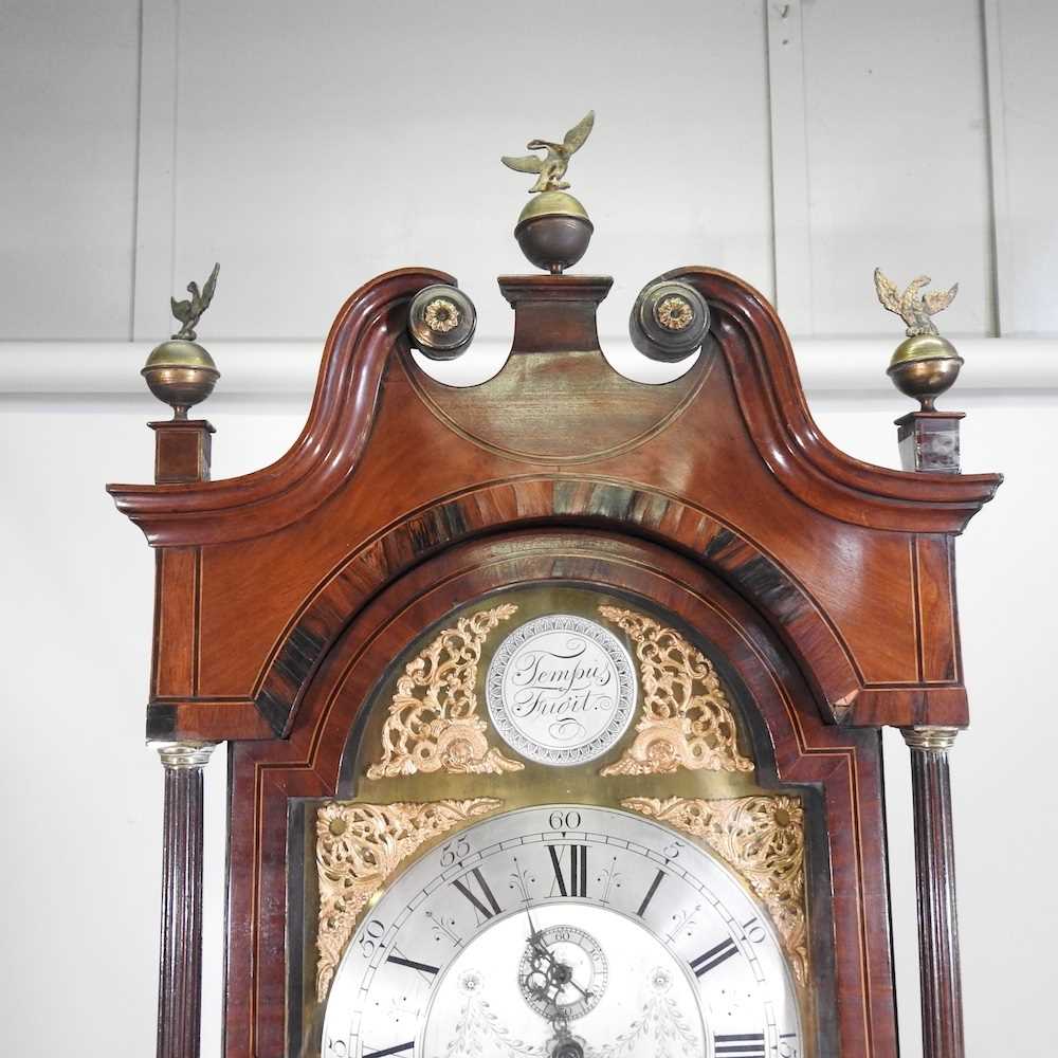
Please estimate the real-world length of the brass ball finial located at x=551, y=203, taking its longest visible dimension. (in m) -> 0.11 m
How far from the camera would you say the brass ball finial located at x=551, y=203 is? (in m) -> 1.21 m
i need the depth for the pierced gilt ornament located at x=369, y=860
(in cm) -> 118 cm
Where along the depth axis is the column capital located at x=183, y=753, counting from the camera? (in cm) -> 117 cm
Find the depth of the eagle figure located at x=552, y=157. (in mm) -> 1229 mm
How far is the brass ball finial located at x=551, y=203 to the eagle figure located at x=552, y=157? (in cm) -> 4 cm
